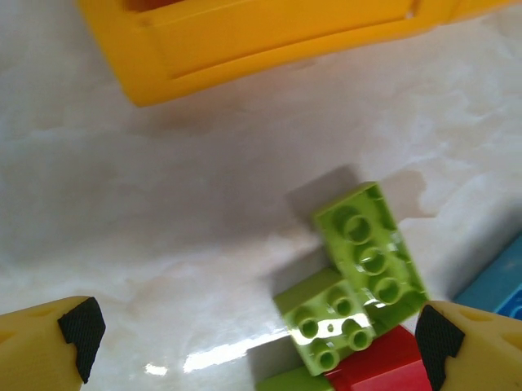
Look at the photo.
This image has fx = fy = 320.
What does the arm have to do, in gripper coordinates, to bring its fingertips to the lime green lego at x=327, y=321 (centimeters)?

3 cm right, 3 cm down, 3 cm forward

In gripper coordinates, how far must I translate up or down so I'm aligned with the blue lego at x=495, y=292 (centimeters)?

3 cm down

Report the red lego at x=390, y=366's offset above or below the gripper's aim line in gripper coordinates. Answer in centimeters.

5 cm down

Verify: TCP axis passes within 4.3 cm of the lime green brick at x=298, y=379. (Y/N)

N

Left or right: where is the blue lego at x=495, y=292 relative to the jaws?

right

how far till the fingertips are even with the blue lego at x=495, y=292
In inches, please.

2 in

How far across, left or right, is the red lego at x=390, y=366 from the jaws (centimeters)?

5 cm right

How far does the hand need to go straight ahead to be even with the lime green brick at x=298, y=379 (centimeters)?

2 cm

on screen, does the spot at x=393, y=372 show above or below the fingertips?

below

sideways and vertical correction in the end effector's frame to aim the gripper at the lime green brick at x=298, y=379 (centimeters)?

2 cm right, 6 cm down

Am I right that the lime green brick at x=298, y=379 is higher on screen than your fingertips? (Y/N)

N

